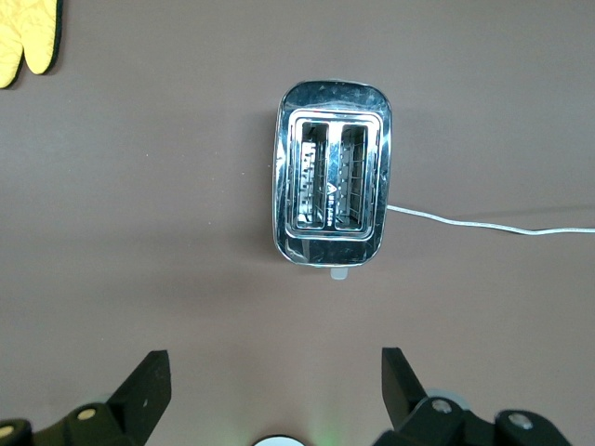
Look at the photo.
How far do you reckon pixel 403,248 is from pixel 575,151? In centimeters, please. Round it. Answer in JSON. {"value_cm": 37}
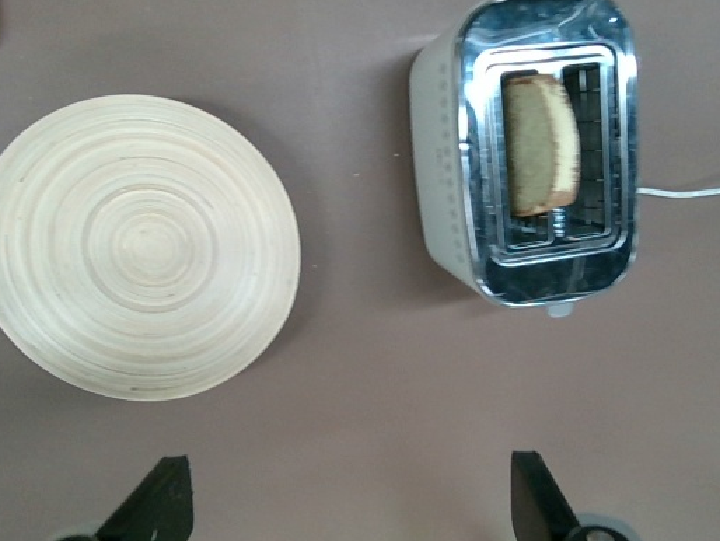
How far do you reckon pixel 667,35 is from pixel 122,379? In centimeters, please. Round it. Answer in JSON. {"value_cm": 71}
